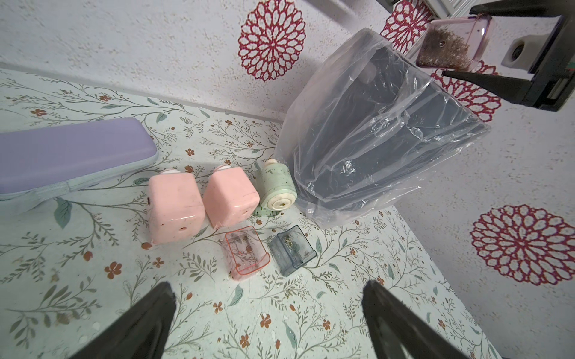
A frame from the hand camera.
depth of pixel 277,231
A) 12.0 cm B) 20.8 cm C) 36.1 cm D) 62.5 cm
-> C)
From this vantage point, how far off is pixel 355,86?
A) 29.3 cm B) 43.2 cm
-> A)
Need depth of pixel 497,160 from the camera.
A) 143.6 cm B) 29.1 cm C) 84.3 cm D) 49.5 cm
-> D)
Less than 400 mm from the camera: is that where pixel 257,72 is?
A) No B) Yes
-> A)
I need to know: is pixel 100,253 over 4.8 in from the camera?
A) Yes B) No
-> A)
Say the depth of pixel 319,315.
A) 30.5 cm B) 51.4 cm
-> A)
